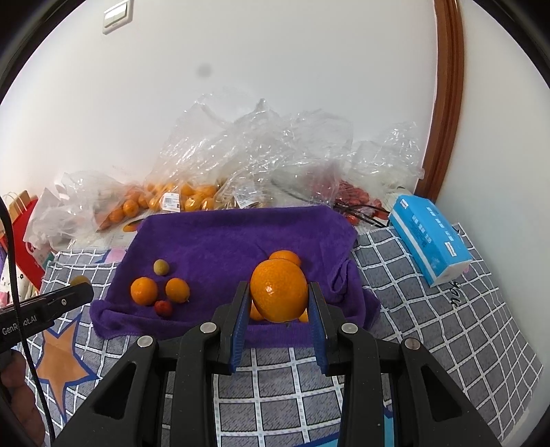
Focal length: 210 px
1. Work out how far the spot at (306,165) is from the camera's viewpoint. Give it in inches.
12.6 inches
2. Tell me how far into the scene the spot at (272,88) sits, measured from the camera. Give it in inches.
14.2 inches
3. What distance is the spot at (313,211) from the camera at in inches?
13.7 inches
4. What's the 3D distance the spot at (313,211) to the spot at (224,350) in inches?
11.9 inches
